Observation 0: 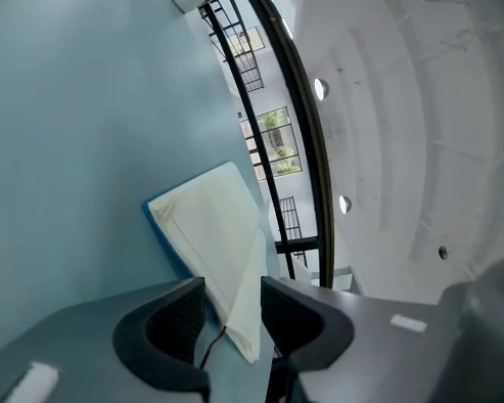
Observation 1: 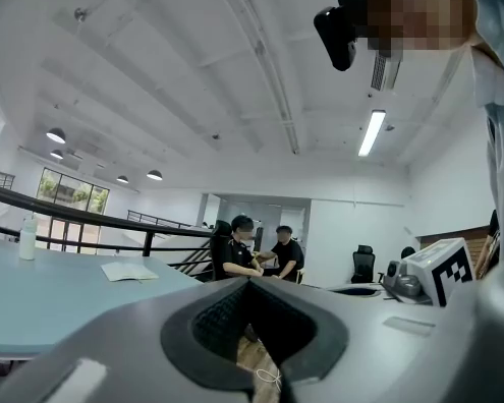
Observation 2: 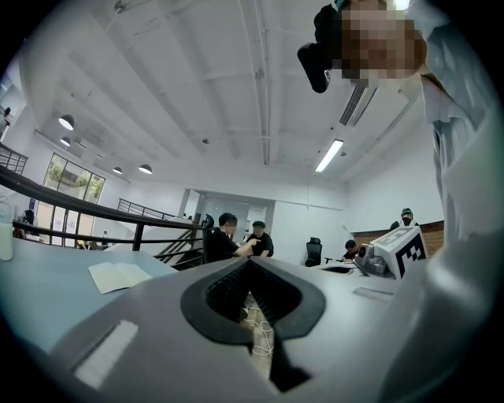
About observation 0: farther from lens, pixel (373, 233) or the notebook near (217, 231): pixel (373, 233)
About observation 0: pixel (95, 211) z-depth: 6 cm
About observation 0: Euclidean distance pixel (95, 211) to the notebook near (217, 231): 12 cm
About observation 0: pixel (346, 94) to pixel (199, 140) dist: 564 cm
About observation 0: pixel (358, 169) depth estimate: 467 cm
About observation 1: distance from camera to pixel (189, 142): 477 cm
